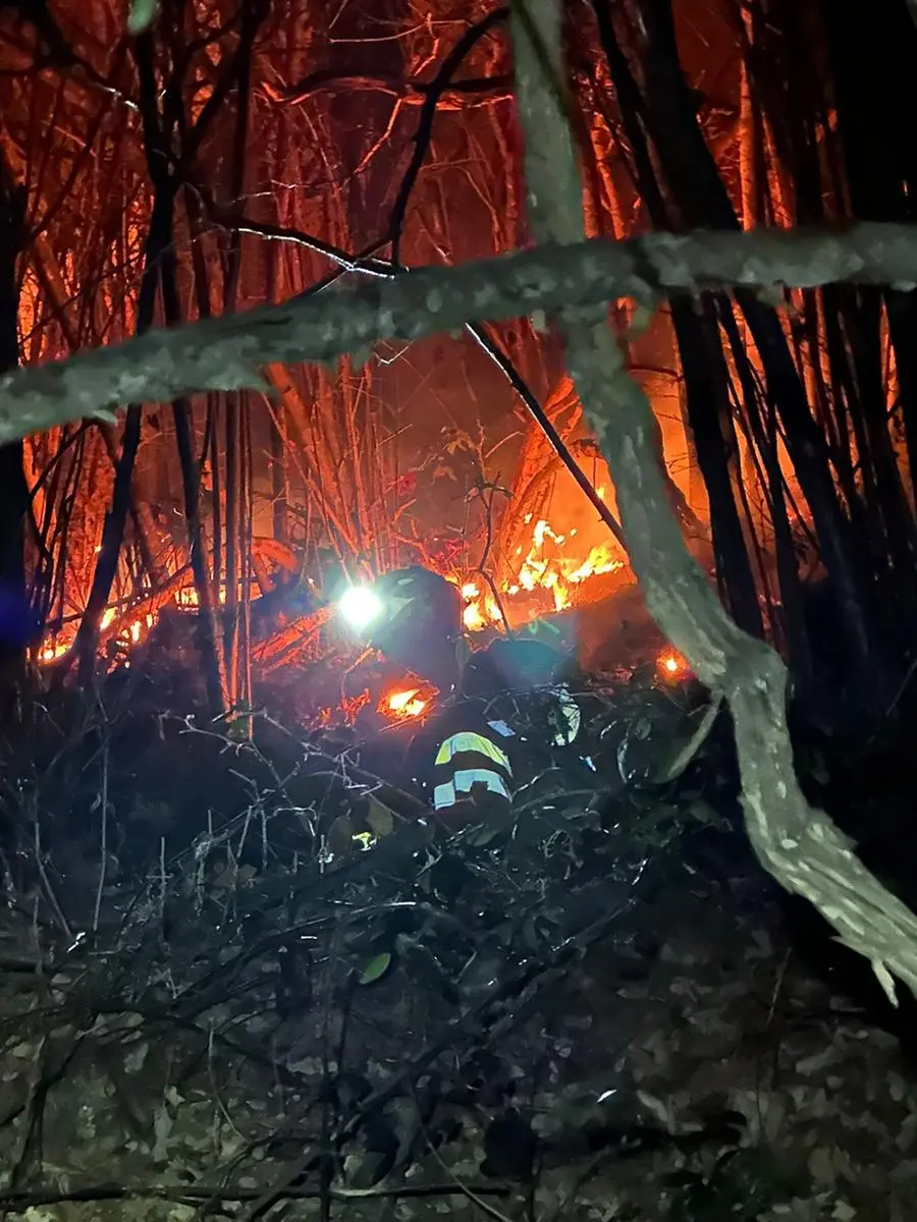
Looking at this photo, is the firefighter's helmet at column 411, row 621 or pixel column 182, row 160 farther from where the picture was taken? the firefighter's helmet at column 411, row 621
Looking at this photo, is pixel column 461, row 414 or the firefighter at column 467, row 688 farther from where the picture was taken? pixel column 461, row 414
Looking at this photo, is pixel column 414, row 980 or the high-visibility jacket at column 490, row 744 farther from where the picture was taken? the high-visibility jacket at column 490, row 744
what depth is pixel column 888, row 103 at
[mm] 2684 millimetres
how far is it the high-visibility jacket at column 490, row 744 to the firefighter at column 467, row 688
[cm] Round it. 45 centimetres
